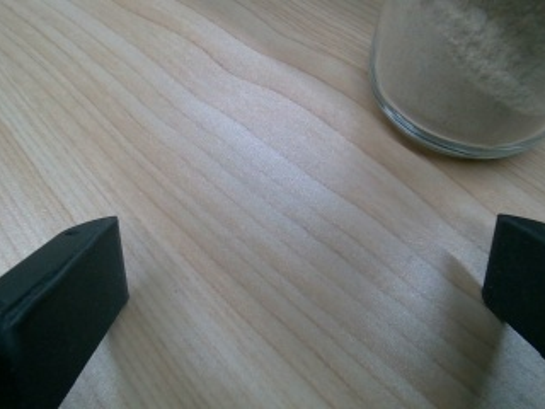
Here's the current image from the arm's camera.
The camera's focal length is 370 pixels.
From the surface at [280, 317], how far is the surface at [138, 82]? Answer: Estimated: 10.8 centimetres.
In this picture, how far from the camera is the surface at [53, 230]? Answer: It's roughly 11.9 centimetres from the lens.
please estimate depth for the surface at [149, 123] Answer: Approximately 14.0 centimetres.
